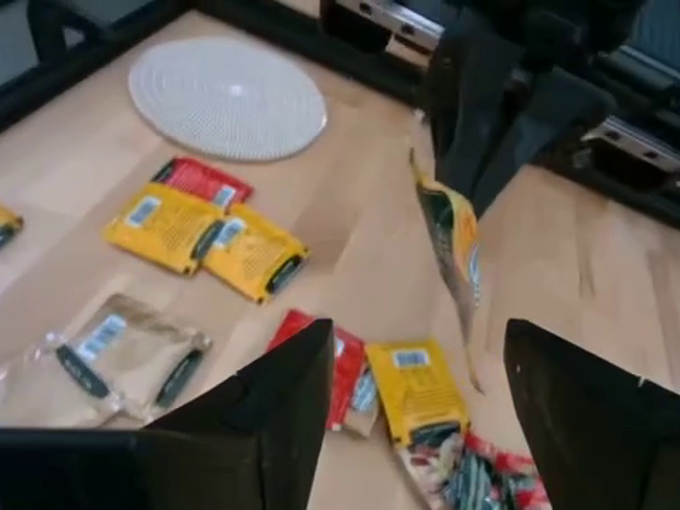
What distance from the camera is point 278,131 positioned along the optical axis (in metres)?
0.467

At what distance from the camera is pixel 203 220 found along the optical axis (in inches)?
14.51

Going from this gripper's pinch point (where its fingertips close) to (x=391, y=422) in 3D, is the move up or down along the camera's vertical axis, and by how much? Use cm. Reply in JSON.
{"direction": "down", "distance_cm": 9.3}

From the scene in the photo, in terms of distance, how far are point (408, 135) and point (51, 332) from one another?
404 millimetres

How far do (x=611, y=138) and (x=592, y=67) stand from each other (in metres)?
0.036

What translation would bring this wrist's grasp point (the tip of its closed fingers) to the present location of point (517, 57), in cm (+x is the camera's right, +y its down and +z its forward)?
(5.2, -9.5, 6.2)

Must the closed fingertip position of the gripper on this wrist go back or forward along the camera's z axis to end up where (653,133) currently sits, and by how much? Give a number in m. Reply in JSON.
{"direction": "forward", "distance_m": 0.086}

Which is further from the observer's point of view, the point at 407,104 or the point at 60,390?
the point at 407,104

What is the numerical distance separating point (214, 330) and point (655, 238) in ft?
1.761

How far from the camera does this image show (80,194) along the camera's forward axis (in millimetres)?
364

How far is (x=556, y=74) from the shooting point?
17.3 centimetres

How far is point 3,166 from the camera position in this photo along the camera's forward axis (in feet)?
1.182

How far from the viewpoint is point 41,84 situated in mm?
405

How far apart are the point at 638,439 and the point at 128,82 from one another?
1.655ft

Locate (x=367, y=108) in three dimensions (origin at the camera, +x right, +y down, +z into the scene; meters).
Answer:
(0.034, -0.175, 0.549)

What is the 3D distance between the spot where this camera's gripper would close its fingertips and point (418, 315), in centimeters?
27.9

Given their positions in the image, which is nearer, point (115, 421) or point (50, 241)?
point (115, 421)

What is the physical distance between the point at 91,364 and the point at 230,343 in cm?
8.4

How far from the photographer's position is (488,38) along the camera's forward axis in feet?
0.559

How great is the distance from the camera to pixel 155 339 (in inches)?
12.05

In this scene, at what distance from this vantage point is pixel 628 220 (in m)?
0.559

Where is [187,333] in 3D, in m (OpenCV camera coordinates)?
(-0.103, 0.053, 0.316)

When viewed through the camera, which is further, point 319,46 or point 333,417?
point 319,46

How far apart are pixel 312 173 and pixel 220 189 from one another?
0.311 feet

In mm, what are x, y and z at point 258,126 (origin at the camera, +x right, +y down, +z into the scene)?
(-80, -127, 461)

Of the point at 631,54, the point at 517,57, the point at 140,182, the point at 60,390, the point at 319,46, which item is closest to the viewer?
the point at 517,57

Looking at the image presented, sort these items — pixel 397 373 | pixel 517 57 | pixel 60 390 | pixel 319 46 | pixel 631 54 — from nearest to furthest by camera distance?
pixel 517 57 < pixel 60 390 < pixel 397 373 < pixel 319 46 < pixel 631 54
